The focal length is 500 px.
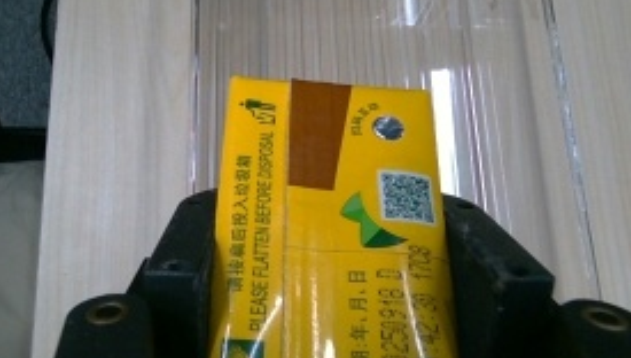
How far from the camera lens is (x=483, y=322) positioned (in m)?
0.07

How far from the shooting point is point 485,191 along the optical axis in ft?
0.93

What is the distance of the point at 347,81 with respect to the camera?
290mm

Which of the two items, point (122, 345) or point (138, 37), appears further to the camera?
point (138, 37)

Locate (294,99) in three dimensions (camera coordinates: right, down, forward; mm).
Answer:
(-4, -14, 91)

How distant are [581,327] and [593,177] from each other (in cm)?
25.7

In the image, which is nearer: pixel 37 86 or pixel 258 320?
pixel 258 320

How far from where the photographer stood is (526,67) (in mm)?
306

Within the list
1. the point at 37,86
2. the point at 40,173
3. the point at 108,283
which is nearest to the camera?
the point at 108,283

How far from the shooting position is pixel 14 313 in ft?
1.02

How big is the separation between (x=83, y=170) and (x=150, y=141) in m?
0.04

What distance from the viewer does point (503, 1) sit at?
0.32 metres

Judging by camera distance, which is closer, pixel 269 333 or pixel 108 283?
pixel 269 333

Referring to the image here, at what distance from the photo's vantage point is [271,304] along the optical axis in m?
0.07

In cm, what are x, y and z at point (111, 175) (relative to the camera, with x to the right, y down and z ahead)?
(-10.9, -0.2, 25.9)

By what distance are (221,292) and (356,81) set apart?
0.23 metres

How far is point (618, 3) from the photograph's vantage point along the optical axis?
0.33 meters

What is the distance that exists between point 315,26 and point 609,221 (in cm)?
19.8

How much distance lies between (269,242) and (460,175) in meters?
0.22

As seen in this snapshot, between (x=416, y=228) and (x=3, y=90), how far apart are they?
1.02 metres

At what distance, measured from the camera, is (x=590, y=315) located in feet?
0.23

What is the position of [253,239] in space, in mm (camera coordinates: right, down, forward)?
(-10, 10, 79)

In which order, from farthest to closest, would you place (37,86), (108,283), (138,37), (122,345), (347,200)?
(37,86) > (138,37) > (108,283) > (347,200) > (122,345)
